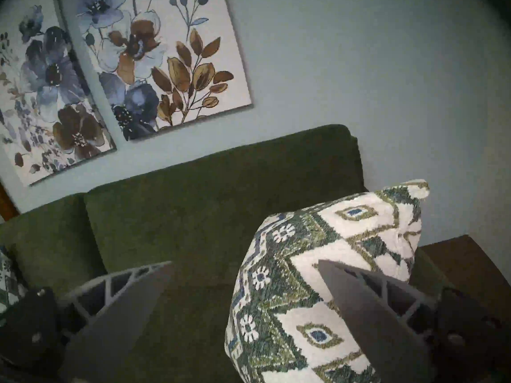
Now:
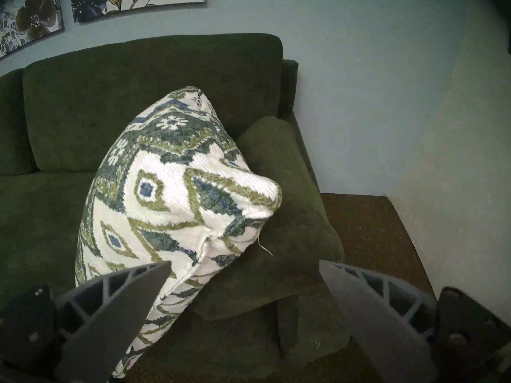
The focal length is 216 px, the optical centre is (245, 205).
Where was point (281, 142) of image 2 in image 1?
hidden
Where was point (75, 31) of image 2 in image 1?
[130, 149]
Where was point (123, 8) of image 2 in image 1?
[174, 123]
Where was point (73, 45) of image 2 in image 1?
[130, 162]
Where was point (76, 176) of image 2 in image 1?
[160, 297]
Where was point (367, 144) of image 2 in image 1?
[436, 191]
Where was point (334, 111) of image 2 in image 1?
[396, 169]
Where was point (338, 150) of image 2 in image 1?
hidden
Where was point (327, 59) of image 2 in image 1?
[378, 123]
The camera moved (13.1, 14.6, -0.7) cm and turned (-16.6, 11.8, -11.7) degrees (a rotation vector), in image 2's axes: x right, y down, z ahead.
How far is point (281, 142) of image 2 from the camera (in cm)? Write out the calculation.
Same point in image 1: hidden, so can't triangulate
Estimated depth ≈ 48.9 cm
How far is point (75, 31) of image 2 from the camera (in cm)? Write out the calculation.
Same point in image 1: (130, 149)
Lens distortion: too large to triangulate
Estimated depth ≈ 76.9 cm
